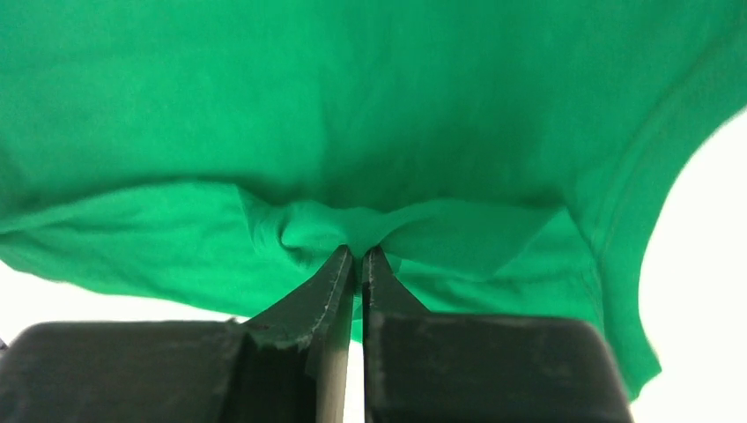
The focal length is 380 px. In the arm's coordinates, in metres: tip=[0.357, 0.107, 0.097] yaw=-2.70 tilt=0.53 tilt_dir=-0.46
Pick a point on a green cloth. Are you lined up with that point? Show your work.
Green cloth: at (237, 134)
Where the gripper would land: (373, 228)
Gap right in the image ≈ -0.112 m
Gap up in the image ≈ 0.019 m
Image right, in the arm's axes = (cos(yaw), sin(yaw)) = (cos(-2.70), sin(-2.70)) = (-0.904, -0.427)
Image up, in the arm's axes = (-sin(yaw), cos(yaw)) = (0.427, -0.904)
Move = gap right * image right + gap up * image up = -0.112 * (-0.904, -0.427) + 0.019 * (0.427, -0.904) = (0.109, 0.031) m
Target = tip + move = (0.357, 0.107) + (0.109, 0.031) = (0.466, 0.138) m
Length of the move = sqrt(0.109^2 + 0.031^2) = 0.113 m
Lined up (within 0.02 m)? 0.113 >= 0.02, so no
